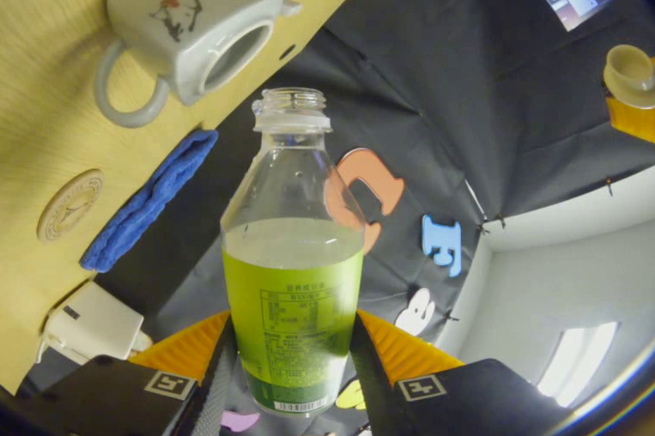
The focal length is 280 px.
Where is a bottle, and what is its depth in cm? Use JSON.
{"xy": [291, 220], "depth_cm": 10.0}
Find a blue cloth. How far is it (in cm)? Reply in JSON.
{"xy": [142, 208], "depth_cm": 40.5}
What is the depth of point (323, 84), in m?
0.893
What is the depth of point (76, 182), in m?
0.187
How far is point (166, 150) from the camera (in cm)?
40.4
